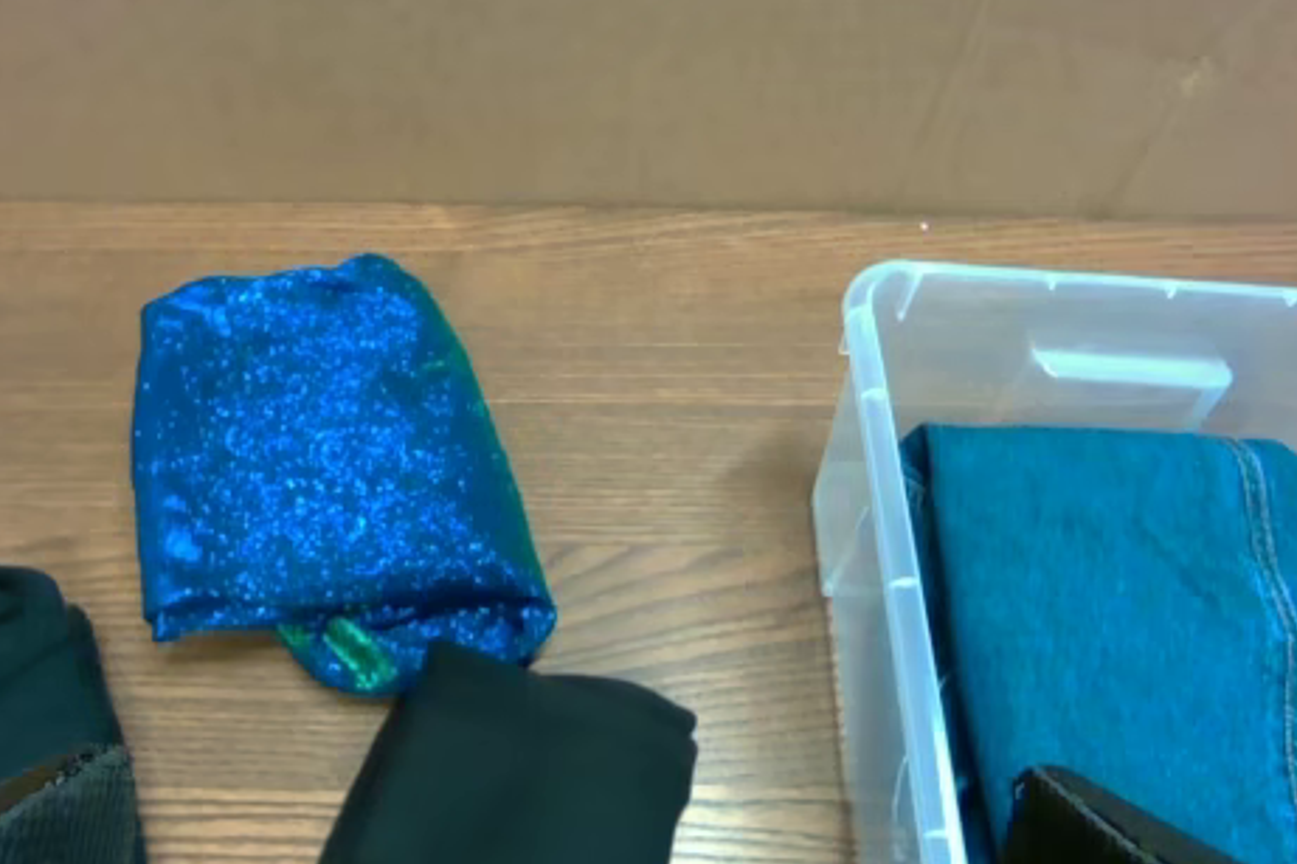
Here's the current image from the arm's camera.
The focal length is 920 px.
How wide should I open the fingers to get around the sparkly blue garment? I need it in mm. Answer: 166
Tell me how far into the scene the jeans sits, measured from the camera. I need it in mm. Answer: 353
